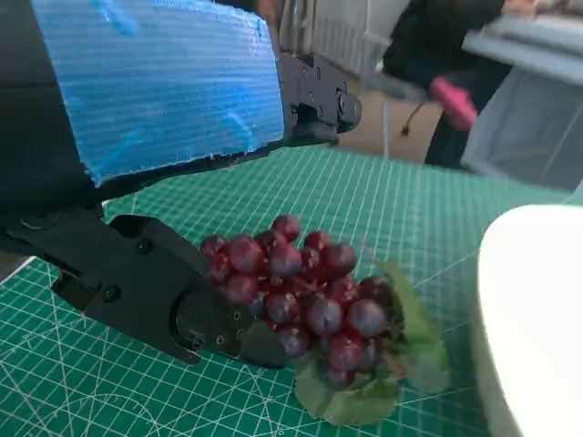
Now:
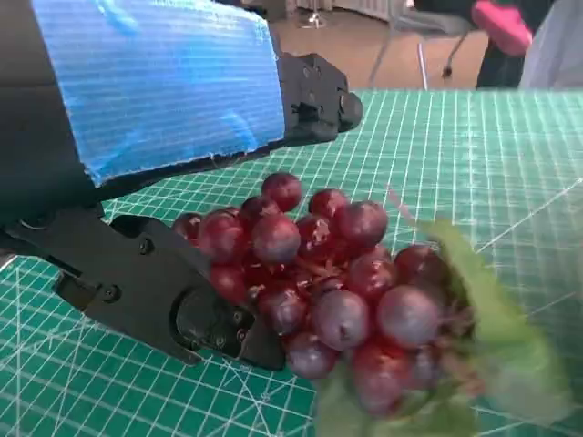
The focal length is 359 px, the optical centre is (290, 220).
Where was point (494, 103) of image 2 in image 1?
[436, 179]
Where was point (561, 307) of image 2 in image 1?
[460, 329]
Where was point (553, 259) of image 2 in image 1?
[460, 297]
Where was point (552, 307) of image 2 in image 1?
[455, 328]
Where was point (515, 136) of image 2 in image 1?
[447, 207]
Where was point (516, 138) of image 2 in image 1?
[448, 209]
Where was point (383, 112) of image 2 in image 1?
[354, 172]
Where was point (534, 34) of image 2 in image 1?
[478, 114]
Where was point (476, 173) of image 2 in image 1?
[418, 231]
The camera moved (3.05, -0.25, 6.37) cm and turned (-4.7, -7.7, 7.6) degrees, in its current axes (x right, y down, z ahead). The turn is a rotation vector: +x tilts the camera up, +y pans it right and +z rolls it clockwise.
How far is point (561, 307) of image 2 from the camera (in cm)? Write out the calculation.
Match in image 1: (460, 329)
Lens distortion: small
Without the rotation = (460, 329) rotated by (4.7, 7.7, -7.6) degrees = (531, 277)
Parallax in x = 531 - 561 = -30 px
Pixels from centre = 531 - 290 = 241 px
Depth = (focal length * move right - pixels from centre * move ahead) / parallax = (359 * 3.05 - 241 * 6.37) / (-30) = (1094.95 - 1535.17) / (-30) = -440.22 / (-30) = 14.7 cm
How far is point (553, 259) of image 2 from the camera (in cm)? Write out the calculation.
Match in image 1: (460, 297)
Lens distortion: small
Without the rotation = (460, 297) rotated by (4.7, 7.7, -7.6) degrees = (528, 244)
Parallax in x = 528 - 553 = -25 px
Pixels from centre = 528 - 290 = 238 px
Depth = (focal length * move right - pixels from centre * move ahead) / parallax = (359 * 3.05 - 238 * 6.37) / (-25) = (1094.95 - 1516.06) / (-25) = -421.11 / (-25) = 16.8 cm
